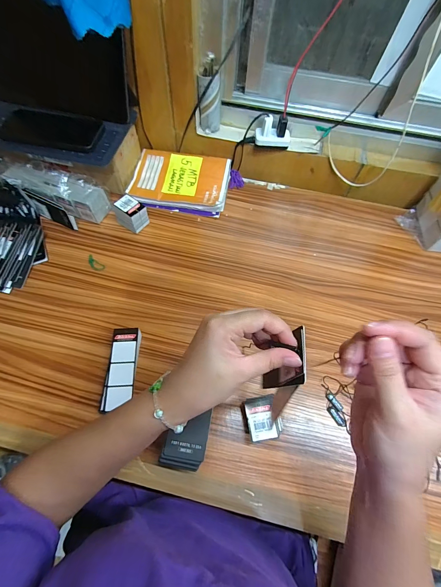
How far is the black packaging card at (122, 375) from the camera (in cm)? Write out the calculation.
Edges: (129, 328), (113, 409)
Physical size ~ 12.5 cm
Apparent size = sqrt((129 - 113)**2 + (409 - 328)**2) = 83 px
Focal length ~ 270 px
Distance = focal length * physical size / apparent size = 270 * 12.5 / 83 = 40.7 cm
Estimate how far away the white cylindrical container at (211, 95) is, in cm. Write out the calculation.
Edges: (208, 52), (209, 134)
Physical size ~ 16.2 cm
Apparent size = sqrt((209 - 208)**2 + (134 - 52)**2) = 82 px
Distance = focal length * physical size / apparent size = 270 * 16.2 / 82 = 53.3 cm
